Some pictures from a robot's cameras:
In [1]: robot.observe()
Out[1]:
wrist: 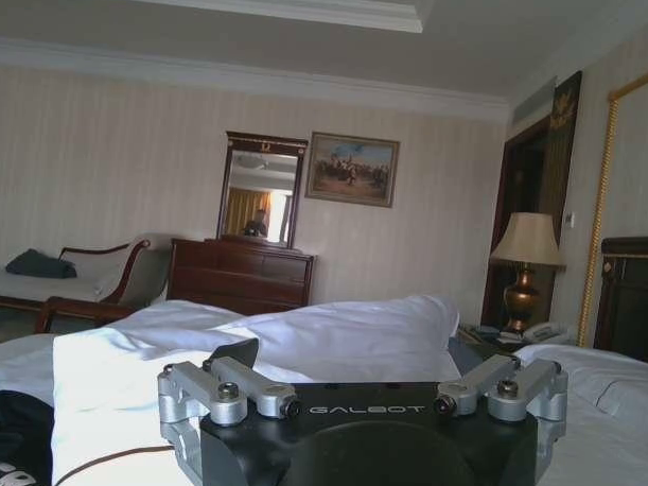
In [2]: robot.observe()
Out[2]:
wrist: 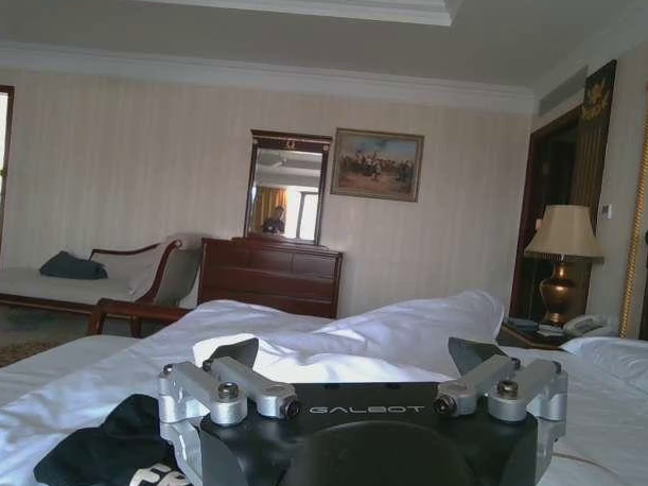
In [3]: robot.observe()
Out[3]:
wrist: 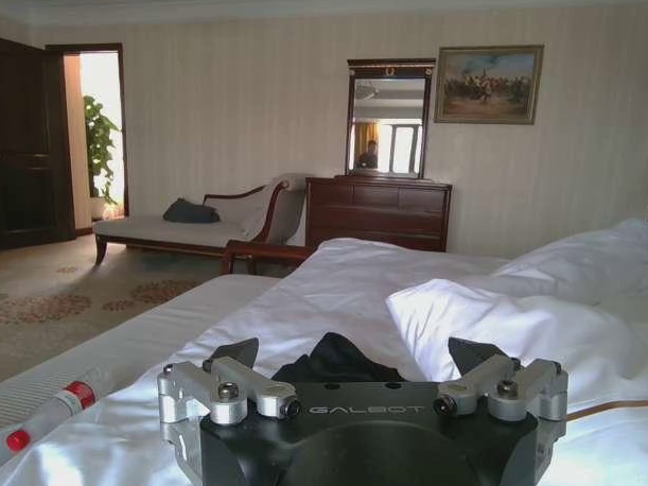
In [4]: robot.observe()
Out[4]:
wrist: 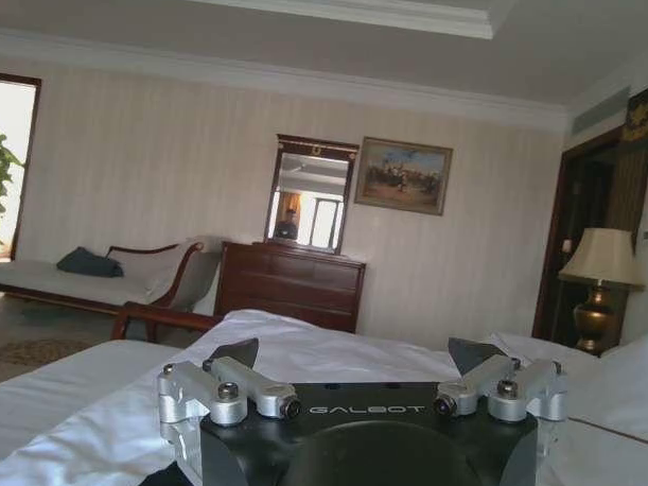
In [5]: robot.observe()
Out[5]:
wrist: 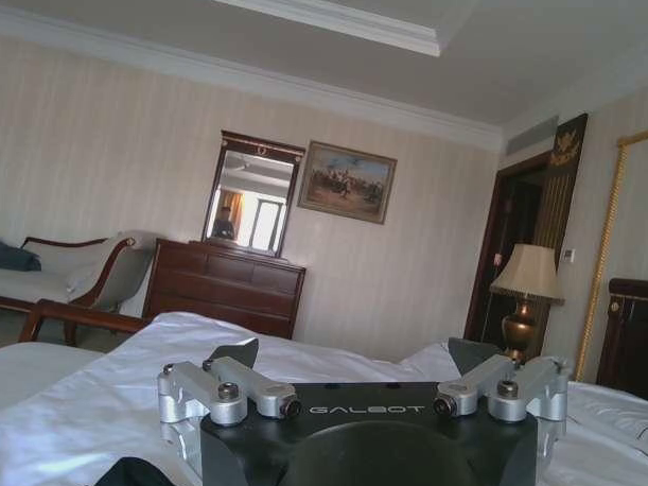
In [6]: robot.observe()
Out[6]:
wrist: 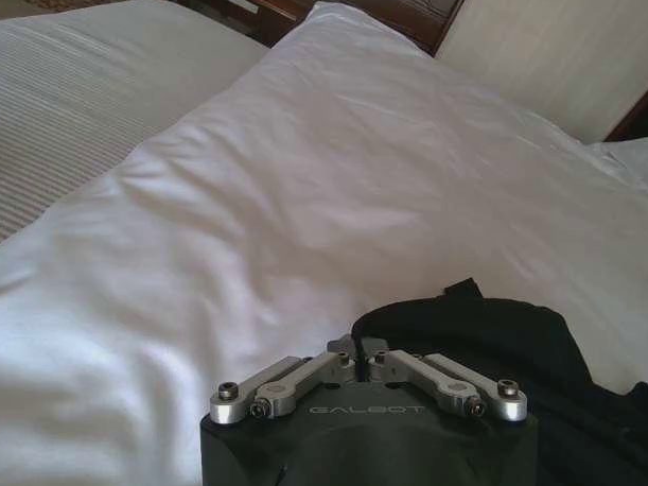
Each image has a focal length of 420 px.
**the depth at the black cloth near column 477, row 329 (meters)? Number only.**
0.25

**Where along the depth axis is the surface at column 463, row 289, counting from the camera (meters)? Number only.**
0.33

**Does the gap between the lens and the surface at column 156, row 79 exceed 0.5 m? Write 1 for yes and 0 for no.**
1

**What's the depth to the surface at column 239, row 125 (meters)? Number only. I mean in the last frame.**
0.42

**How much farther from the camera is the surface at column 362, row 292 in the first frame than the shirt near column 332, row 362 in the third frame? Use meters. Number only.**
3.09

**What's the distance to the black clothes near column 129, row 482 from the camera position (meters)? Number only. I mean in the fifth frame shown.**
0.47

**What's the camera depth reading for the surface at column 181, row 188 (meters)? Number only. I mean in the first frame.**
3.75

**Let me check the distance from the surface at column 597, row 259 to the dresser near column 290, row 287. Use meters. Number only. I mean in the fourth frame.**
2.03

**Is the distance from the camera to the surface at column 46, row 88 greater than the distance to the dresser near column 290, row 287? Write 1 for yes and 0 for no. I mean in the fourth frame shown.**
1

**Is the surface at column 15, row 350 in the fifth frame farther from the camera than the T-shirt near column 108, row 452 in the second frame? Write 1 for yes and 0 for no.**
1

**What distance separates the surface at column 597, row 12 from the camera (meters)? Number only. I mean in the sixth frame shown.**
2.71

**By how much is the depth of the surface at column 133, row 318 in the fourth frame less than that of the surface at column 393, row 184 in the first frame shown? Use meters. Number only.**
1.85

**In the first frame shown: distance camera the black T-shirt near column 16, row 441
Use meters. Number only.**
0.54

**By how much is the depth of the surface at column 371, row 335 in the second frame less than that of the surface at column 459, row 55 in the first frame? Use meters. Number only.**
2.24

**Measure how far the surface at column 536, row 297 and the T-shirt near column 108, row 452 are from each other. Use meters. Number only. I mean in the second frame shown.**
3.47

